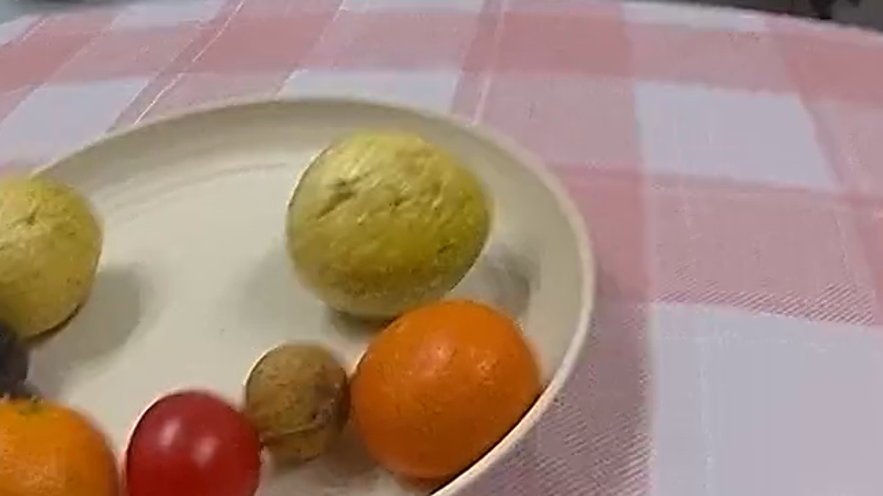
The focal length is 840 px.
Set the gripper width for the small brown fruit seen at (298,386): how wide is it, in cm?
2.3 cm
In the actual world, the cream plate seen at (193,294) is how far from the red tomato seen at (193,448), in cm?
9.2 cm
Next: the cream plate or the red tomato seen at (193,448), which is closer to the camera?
the red tomato
